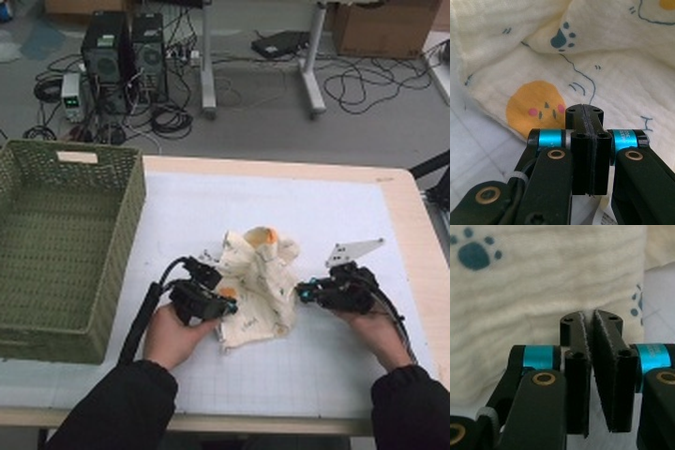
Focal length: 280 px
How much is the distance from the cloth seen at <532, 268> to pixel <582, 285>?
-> 0.7 inches
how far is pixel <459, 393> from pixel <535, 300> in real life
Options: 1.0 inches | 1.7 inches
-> 1.7 inches
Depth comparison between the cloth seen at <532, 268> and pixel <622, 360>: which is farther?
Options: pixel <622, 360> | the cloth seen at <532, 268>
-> the cloth seen at <532, 268>
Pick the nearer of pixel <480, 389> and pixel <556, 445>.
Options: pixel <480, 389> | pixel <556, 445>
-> pixel <556, 445>
